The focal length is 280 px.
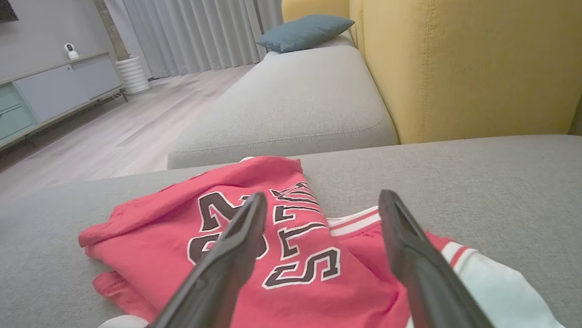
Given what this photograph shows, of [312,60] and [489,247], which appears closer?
[489,247]

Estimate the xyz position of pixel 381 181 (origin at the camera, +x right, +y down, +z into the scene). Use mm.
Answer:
(112, 21, 333)

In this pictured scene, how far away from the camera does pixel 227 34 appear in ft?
11.98

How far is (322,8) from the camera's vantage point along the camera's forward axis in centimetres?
257.0

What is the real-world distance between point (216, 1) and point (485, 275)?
4007 mm

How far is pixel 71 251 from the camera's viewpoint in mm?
339

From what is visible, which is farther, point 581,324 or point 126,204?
point 126,204

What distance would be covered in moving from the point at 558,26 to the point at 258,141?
57.2 cm

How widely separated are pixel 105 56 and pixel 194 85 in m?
0.82

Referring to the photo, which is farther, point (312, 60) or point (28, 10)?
point (28, 10)

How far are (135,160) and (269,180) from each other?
1.49 metres

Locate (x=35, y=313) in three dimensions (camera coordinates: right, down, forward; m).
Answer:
(-0.244, 0.142, 0.269)

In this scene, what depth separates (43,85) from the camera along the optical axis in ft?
7.32

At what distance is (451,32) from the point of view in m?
0.43

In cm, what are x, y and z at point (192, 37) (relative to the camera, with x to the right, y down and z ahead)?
(-124.8, -161.0, 372.9)

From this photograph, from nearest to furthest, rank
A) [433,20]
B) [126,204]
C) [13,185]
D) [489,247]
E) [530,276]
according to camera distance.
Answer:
[530,276]
[489,247]
[126,204]
[433,20]
[13,185]

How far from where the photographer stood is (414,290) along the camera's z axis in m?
0.07

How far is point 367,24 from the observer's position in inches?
47.33

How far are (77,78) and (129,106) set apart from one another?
450 mm

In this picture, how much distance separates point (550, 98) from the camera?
0.44m

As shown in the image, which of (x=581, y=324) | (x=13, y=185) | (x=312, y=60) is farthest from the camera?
(x=13, y=185)

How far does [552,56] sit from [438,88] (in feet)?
0.59

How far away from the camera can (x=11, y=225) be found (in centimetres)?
44.6
